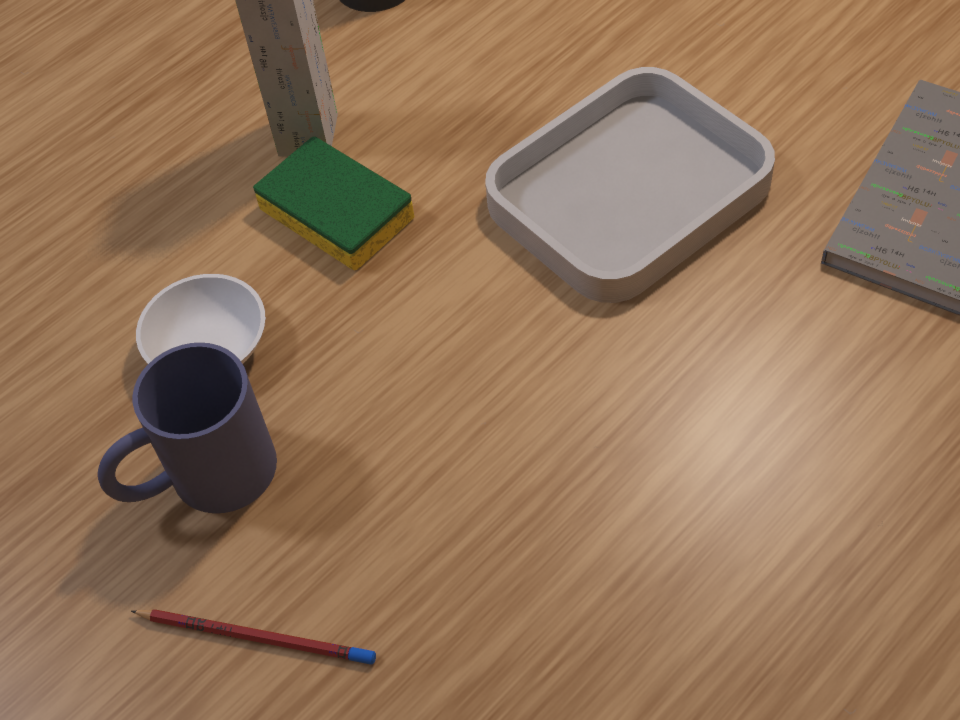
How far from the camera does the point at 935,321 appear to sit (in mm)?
861

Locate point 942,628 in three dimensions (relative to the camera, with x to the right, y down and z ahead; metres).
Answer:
(0.257, 0.149, 0.742)

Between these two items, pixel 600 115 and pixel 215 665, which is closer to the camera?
pixel 215 665

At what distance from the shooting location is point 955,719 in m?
0.713

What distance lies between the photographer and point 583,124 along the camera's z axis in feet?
3.189

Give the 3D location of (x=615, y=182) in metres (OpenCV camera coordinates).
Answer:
(0.096, -0.126, 0.945)

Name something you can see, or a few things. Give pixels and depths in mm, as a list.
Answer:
- tray (629, 183): 944 mm
- bowl (202, 316): 899 mm

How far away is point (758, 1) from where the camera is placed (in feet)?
3.436

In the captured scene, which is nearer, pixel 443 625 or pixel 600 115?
pixel 443 625

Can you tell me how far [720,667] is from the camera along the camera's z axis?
2.423 feet

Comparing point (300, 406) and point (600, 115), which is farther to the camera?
point (600, 115)

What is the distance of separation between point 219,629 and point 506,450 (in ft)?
0.665

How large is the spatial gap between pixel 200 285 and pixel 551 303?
0.235 m

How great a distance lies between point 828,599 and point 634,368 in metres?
0.191

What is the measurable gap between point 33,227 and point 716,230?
19.14 inches

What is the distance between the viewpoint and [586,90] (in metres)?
1.004

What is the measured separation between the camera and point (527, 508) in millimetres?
804

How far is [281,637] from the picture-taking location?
0.759m
